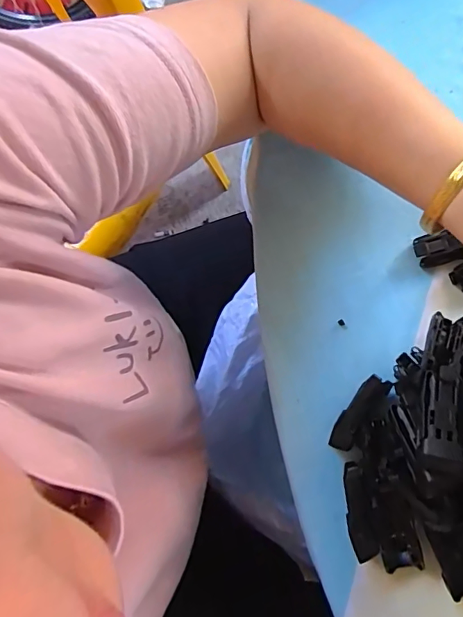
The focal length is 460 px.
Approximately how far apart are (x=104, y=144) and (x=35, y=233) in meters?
0.05

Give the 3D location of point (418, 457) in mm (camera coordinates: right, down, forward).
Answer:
(92, 71, 224)

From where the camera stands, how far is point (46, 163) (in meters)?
0.20

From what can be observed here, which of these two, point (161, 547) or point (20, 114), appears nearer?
point (20, 114)

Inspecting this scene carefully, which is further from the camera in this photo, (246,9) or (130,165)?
(246,9)

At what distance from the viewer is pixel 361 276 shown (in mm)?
290

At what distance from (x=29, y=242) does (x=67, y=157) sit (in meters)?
0.04

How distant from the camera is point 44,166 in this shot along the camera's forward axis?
198mm

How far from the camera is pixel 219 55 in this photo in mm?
238

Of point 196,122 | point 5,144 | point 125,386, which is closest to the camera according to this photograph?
point 5,144

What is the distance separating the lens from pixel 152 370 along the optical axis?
0.29 meters

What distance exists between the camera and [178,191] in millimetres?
1216

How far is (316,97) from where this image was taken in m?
0.23

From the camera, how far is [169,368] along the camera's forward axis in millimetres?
307

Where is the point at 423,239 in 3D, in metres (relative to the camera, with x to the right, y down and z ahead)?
(0.121, -0.044, 0.270)

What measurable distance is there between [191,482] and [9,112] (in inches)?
9.67

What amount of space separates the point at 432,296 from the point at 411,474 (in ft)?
0.35

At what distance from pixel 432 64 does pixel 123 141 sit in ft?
0.75

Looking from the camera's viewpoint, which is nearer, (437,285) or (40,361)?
(40,361)

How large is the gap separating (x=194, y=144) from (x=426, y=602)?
0.28 metres

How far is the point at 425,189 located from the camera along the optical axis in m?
0.20

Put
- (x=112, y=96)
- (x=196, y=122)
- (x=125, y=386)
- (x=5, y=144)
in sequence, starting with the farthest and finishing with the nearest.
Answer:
1. (x=125, y=386)
2. (x=196, y=122)
3. (x=112, y=96)
4. (x=5, y=144)

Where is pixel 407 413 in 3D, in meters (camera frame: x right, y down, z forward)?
(0.093, 0.053, 0.237)
